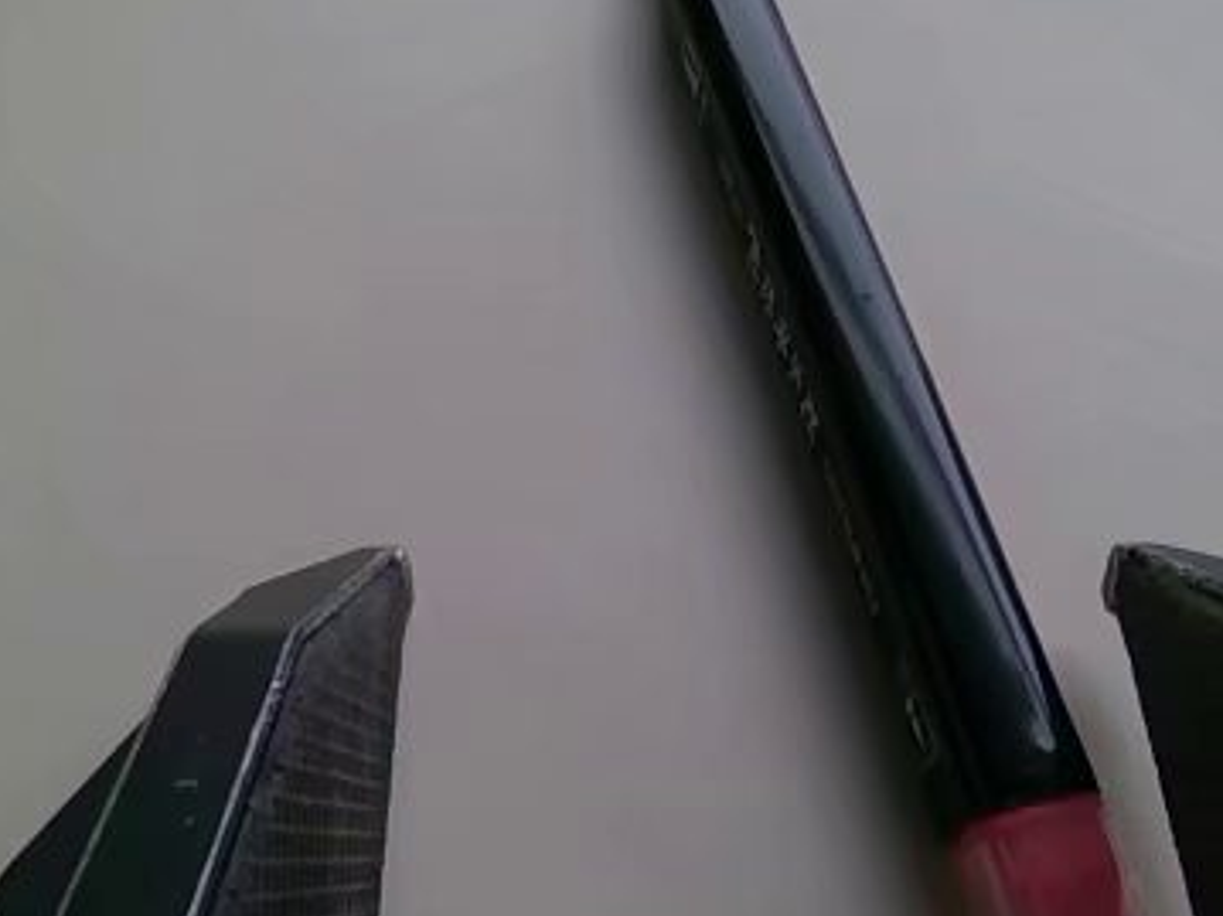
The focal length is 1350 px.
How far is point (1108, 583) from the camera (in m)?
0.10
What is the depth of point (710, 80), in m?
0.12
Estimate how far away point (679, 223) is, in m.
0.13
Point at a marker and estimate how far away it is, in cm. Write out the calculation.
Pixel: (1006, 781)
Opposite edges: (872, 621), (1007, 571)
Size in the image = √((1007 − 872)² + (621 − 571)²) = 144 px
Real size ≈ 1.1 cm
Distance = focal length × real size / size in the image = 1350 × 1.1 / 144 = 10.3 cm
